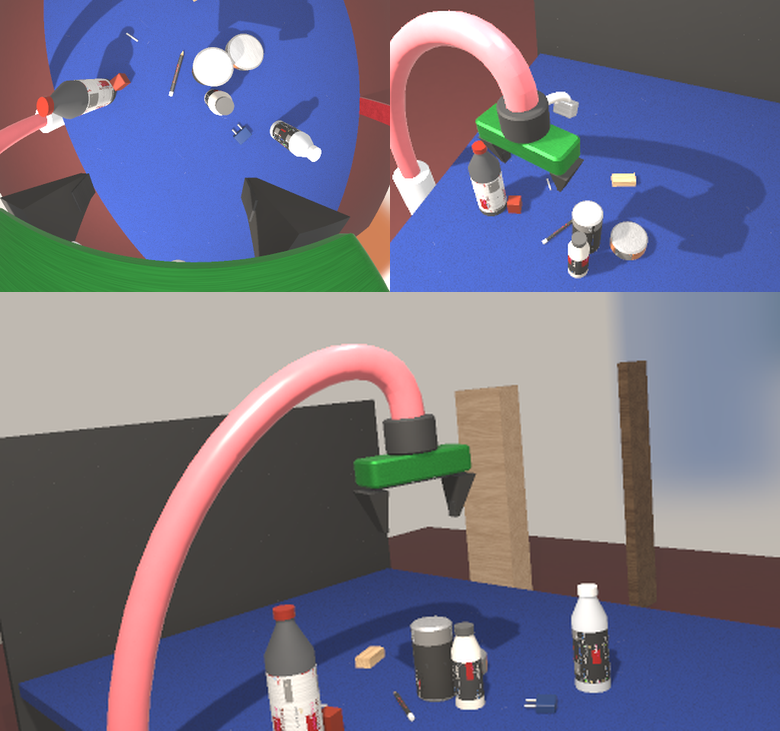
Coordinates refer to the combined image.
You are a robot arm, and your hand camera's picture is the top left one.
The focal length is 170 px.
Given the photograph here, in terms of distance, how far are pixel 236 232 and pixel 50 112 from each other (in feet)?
2.155

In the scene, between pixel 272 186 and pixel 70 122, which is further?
pixel 70 122

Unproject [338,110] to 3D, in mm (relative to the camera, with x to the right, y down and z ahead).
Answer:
(473, -117, 390)

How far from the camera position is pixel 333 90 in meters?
0.365

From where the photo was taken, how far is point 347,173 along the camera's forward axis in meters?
0.493

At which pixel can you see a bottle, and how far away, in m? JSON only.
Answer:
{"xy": [221, 103], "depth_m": 0.257}

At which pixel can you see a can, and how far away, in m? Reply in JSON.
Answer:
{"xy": [212, 67], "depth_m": 0.239}

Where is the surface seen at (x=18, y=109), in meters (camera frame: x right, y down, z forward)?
(-2.123, -0.443, 1.116)

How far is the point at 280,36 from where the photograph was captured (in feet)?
1.035

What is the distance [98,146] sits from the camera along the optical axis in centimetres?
41.1

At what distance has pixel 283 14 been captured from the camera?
28.9 cm

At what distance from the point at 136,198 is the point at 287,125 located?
1.573 ft

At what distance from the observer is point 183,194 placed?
0.478 metres

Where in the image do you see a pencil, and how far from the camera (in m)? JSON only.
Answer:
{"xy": [176, 74], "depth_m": 0.344}

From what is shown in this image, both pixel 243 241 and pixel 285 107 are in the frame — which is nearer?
pixel 285 107

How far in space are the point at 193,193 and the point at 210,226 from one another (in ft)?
0.559

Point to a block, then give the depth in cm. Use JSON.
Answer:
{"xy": [120, 81], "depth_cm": 31.6}

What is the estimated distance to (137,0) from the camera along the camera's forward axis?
0.273 metres

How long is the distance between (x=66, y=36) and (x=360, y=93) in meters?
2.541

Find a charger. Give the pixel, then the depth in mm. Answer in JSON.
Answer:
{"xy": [241, 135], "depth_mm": 398}

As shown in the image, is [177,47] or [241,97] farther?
[241,97]

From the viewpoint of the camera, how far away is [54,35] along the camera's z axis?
274 millimetres
